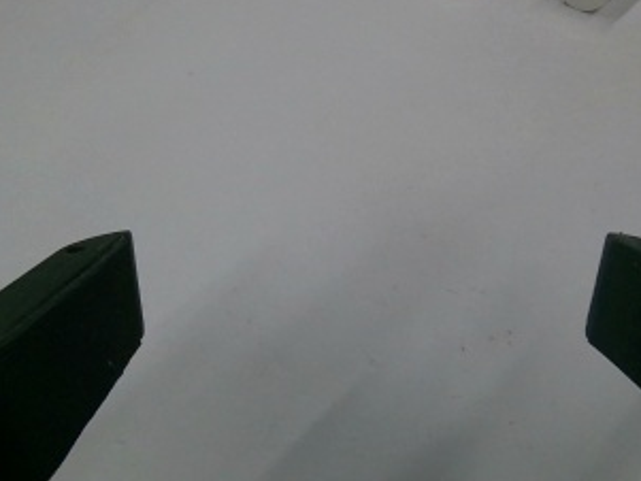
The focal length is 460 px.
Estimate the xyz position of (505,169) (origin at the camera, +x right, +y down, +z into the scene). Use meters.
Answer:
(0.072, -0.028, 0.177)

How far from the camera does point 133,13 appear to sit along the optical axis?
0.274 m

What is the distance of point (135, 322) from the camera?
0.089 m

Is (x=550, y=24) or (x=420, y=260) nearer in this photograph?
(x=420, y=260)

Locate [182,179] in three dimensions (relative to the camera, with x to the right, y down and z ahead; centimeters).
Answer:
(-5.9, -2.6, 19.8)

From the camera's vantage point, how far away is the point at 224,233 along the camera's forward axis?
180 mm

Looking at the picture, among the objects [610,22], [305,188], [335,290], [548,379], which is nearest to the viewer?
[548,379]

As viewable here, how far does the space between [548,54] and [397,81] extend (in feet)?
0.230

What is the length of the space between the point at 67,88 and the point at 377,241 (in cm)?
18.9

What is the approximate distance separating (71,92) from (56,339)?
0.216m

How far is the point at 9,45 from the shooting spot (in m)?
0.273

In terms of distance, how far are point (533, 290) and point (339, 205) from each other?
0.247 feet

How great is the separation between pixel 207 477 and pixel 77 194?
133mm

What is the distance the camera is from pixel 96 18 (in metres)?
0.277

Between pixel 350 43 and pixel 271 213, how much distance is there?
0.107m

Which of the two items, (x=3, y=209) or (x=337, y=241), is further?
(x=3, y=209)

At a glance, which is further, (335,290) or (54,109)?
(54,109)

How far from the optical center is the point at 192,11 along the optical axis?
266mm

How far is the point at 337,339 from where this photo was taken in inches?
5.93

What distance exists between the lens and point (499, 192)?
0.172 metres

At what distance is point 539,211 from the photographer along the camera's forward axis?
165 mm

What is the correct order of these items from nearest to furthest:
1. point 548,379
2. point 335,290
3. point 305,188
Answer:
point 548,379
point 335,290
point 305,188

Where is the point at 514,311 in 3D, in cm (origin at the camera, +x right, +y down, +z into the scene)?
(6.3, 2.3, 14.7)
